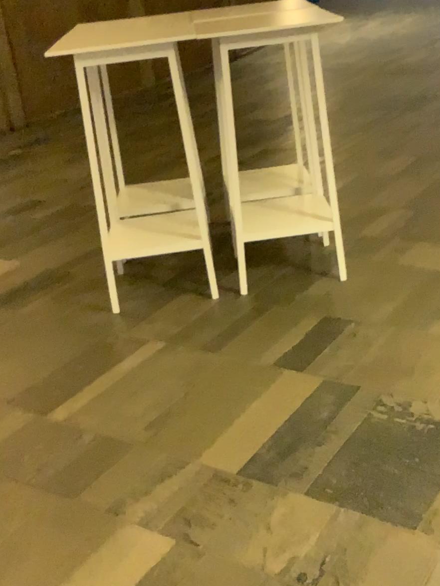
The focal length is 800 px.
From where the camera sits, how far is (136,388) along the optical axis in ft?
9.84

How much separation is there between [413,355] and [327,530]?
0.98 m

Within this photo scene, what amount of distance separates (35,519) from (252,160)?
277 centimetres

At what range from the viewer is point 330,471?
7.89 feet

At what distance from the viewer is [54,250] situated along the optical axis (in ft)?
14.7

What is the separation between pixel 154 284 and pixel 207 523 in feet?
5.81

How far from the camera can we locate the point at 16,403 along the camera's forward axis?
301 cm

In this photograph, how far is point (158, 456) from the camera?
2596 millimetres

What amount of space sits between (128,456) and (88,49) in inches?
68.4

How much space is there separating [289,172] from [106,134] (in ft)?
3.35

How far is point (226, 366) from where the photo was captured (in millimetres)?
3065

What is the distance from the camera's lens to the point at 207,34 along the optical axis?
3.28 metres

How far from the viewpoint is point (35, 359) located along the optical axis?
332cm

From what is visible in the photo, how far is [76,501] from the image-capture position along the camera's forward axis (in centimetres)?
244

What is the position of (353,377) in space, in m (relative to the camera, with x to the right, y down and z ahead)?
(0.48, 0.30, 2.87)

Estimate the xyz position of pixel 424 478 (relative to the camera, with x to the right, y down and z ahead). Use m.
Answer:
(0.59, 0.53, 2.31)

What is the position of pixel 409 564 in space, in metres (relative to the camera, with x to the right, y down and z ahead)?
(0.48, 0.68, 2.03)
